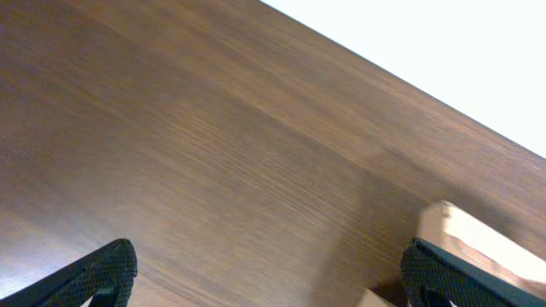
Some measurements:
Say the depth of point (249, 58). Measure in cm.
40cm

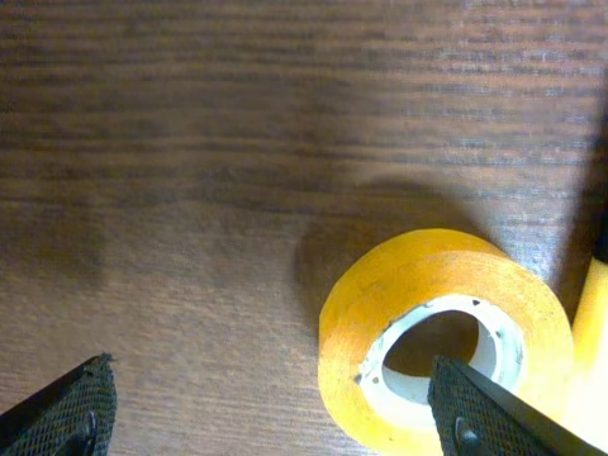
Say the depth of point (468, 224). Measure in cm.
11cm

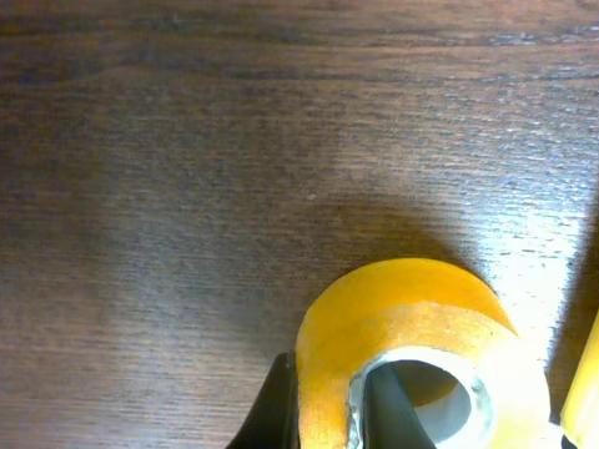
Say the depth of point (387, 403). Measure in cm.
7cm

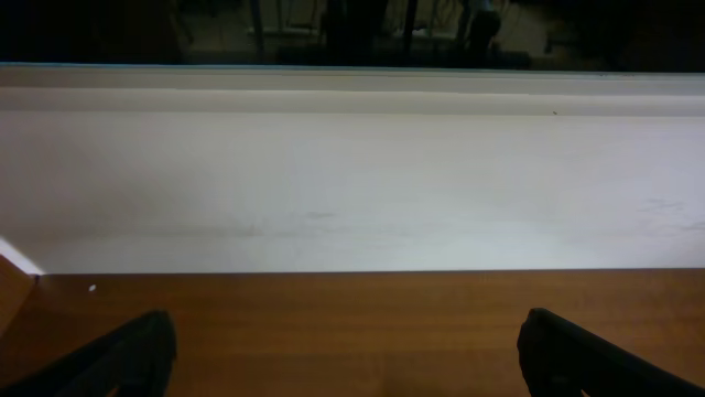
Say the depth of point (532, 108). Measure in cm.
43cm

